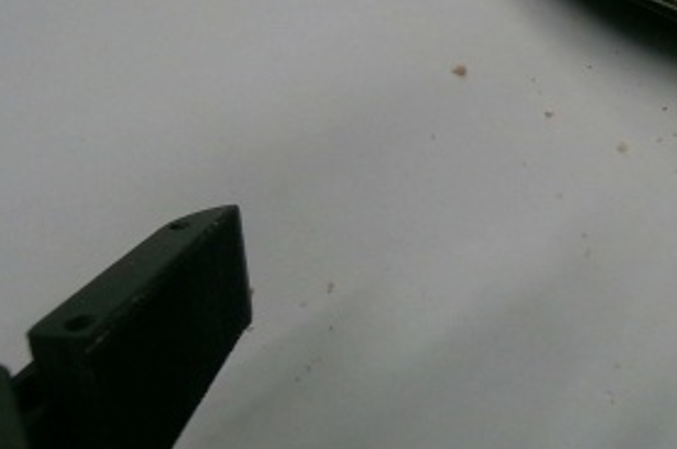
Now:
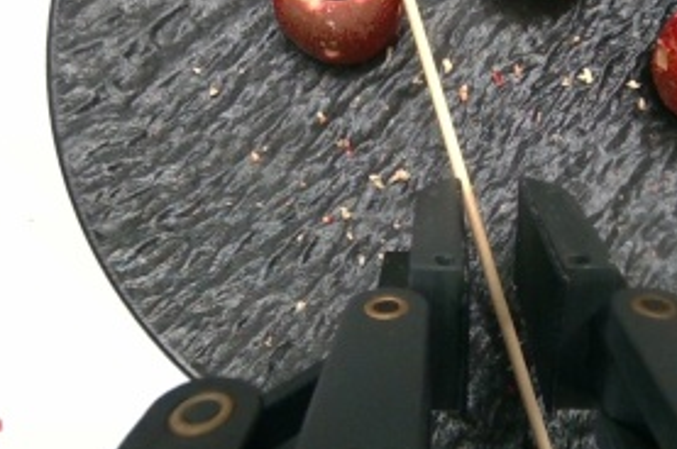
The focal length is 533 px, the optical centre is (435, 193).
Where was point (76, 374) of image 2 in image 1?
[511, 54]
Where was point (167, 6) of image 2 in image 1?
out of view
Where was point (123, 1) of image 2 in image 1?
out of view
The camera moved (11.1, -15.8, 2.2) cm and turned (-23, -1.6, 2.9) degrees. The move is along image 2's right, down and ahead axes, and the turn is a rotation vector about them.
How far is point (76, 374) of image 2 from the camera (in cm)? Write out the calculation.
In image 1: (511, 54)
Lens distortion: small
With the camera's turn undone = (511, 54) rotated by (23, 1.6, -2.9) degrees = (530, -225)
Shift in y = -225 - 374 = -599 px
Pixels from centre = -225 - 193 = -418 px
Depth = (focal length × move down - pixels from centre × move ahead) / shift = (533 × (-15.8) - (-418) × 2.2) / (-599) = (-8421.4 - (-919.6)) / (-599) = -7501.8 / (-599) = 12.5 cm
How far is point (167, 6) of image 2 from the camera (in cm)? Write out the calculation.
In image 1: out of view, so can't triangulate
Estimated depth ≈ 12.5 cm
